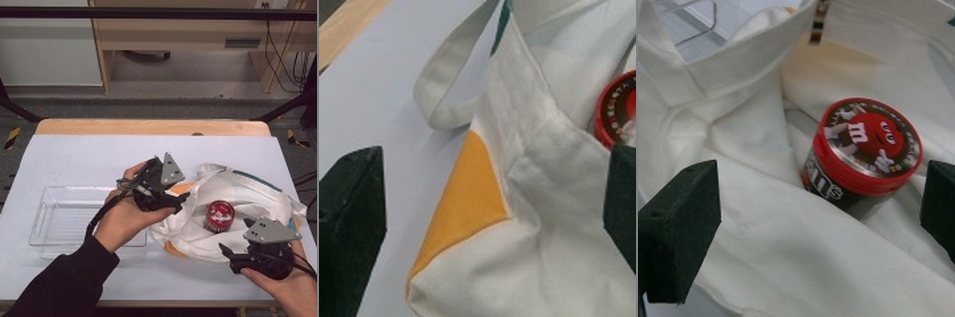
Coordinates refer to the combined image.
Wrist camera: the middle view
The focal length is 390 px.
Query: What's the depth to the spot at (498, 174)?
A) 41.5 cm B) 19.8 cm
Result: B
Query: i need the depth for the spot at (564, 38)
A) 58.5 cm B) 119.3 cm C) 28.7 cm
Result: C
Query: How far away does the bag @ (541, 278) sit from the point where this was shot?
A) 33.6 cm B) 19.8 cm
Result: B
